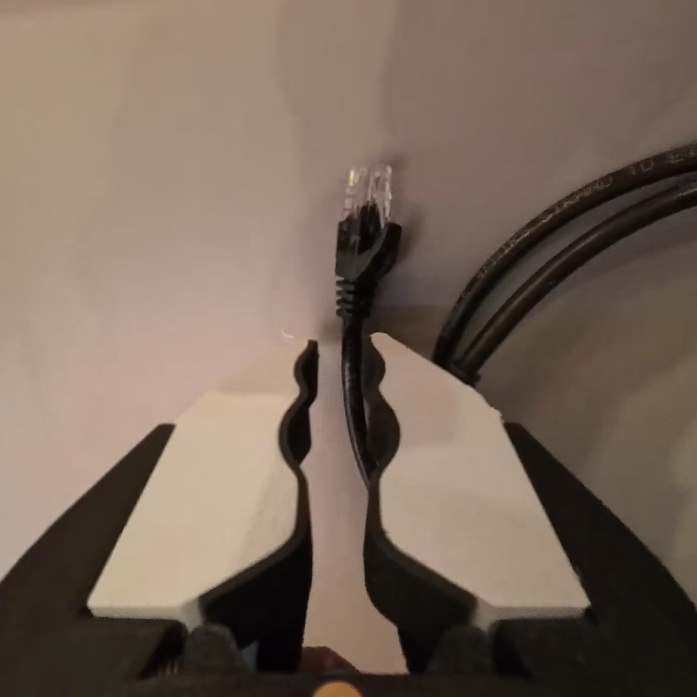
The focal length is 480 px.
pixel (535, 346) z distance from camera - 139 mm.
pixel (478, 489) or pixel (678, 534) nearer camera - Pixel (478, 489).
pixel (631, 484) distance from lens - 143 mm.
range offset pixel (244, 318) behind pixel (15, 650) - 101 mm.
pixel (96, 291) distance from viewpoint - 164 mm.
